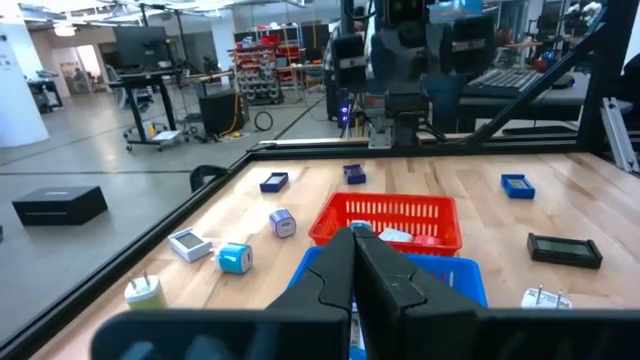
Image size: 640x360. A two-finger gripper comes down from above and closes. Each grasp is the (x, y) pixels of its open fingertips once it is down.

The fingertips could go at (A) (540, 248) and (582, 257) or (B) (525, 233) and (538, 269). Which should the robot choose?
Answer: B

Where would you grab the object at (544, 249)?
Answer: [[520, 254], [603, 253]]

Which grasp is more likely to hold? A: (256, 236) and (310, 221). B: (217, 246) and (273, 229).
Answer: A

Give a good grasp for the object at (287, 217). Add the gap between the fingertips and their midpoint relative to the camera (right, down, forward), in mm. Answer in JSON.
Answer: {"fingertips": [[264, 231], [302, 224]], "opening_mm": 55, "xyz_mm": [-55, 64, 457]}

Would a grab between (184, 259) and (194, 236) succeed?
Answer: No

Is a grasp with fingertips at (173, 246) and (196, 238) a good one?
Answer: No

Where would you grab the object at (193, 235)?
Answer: [[167, 262], [216, 239]]

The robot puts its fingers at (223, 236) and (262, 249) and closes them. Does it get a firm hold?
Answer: No

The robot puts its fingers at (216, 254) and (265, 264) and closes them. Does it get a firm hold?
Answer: Yes

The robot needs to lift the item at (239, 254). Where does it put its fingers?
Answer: [[210, 259], [255, 273]]

